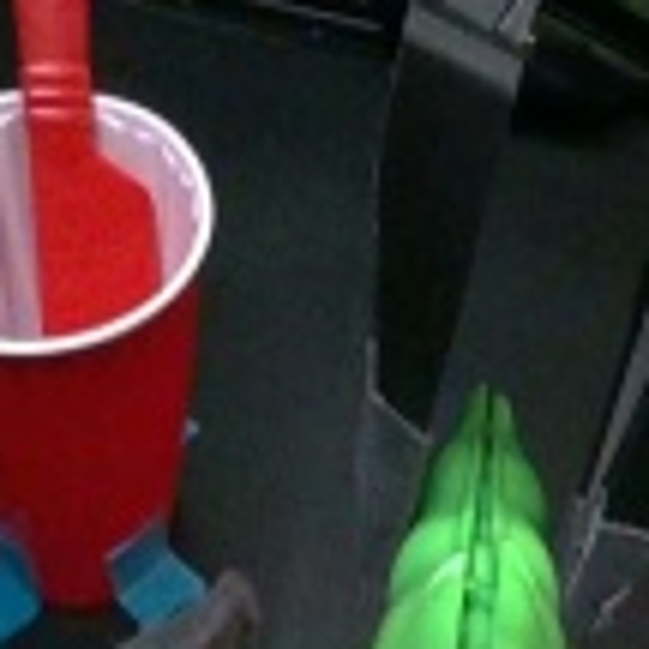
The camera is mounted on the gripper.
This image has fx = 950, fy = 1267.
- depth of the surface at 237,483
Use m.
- Looks like 0.406 m.
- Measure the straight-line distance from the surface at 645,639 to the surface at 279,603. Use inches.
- 5.9 in or so.
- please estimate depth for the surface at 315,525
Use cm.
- About 39.5 cm from the camera.
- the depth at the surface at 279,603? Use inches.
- 14.6 in or so.
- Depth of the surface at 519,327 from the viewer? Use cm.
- 47.2 cm, roughly.
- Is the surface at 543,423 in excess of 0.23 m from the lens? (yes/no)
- Yes
